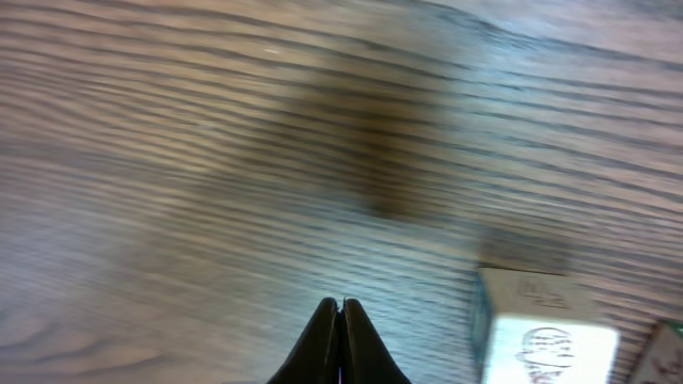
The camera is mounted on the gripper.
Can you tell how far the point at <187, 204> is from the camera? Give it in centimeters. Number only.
14.0
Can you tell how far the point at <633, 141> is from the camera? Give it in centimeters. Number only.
10.4
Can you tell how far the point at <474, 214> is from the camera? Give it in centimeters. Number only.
11.9
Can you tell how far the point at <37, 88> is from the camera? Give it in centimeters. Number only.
14.3
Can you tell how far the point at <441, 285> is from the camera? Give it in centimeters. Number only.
12.6
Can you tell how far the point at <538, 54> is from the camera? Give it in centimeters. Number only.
10.4
